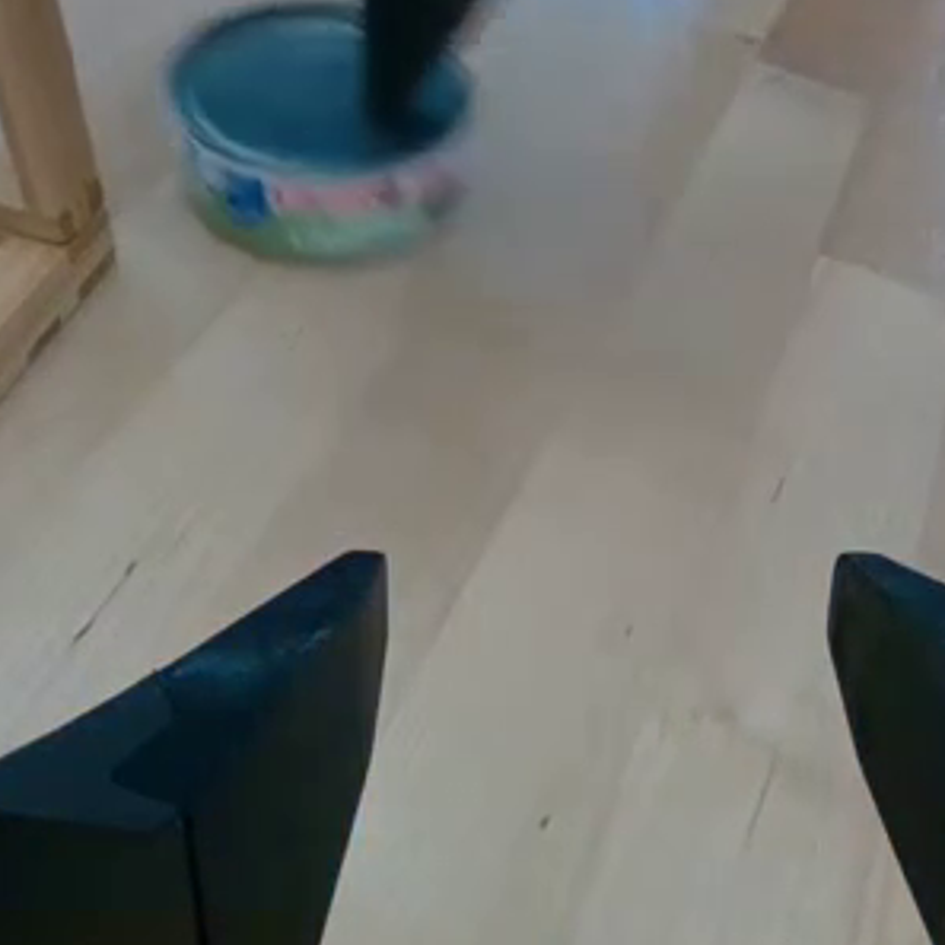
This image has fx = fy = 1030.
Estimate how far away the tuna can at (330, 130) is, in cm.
27.4
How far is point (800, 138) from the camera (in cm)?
35.1
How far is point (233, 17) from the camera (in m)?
0.291
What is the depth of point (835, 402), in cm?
27.5
